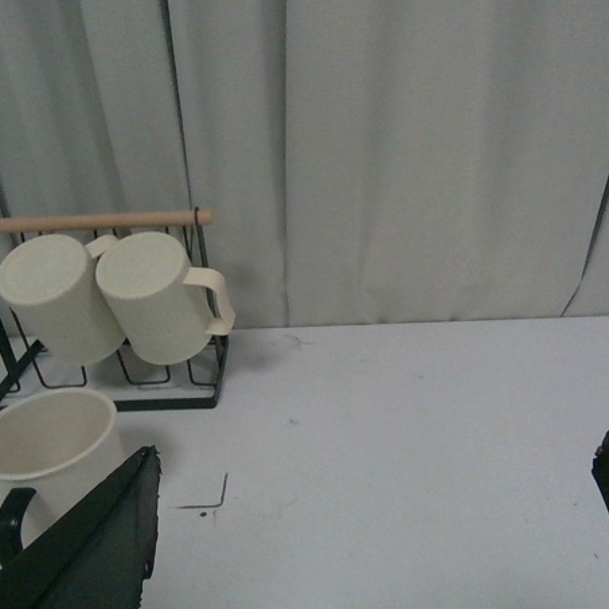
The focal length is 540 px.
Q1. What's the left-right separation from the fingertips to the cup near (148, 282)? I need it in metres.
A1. left by 0.138 metres

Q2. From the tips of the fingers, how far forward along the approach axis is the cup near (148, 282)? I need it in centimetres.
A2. 30.6 centimetres

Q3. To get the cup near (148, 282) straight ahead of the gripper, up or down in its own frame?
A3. down

